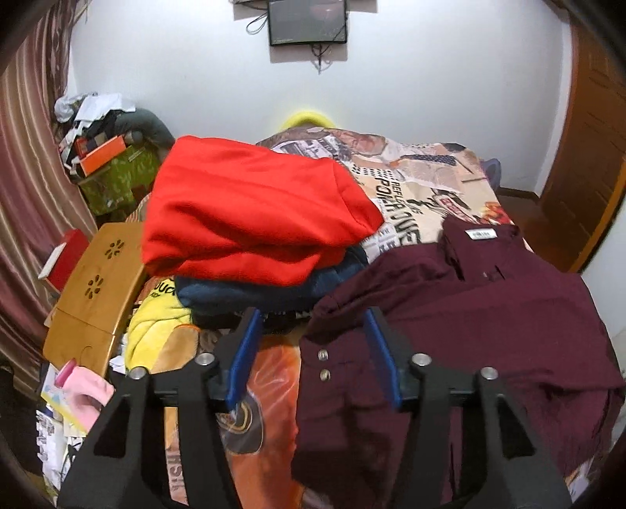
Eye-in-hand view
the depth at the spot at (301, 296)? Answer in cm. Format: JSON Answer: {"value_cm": 26.7}
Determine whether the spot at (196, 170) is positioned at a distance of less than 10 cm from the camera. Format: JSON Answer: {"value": false}
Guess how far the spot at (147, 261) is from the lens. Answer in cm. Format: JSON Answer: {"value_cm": 17.7}
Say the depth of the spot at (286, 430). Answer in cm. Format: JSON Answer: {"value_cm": 25.4}
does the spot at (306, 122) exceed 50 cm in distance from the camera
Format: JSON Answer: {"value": true}
